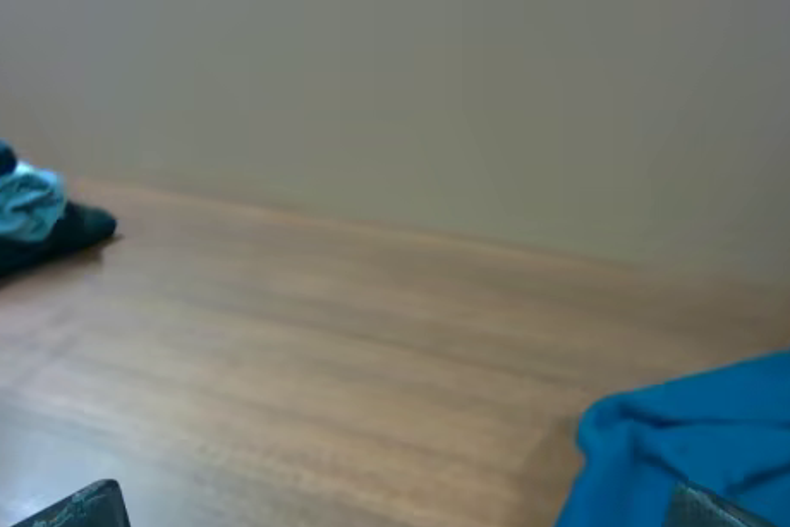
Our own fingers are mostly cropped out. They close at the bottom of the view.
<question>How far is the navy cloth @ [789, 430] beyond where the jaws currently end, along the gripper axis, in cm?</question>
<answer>Around 20.9 cm forward.</answer>
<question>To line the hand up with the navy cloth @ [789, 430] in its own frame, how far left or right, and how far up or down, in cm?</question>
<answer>Move the gripper 23.4 cm right and 14.0 cm down.</answer>
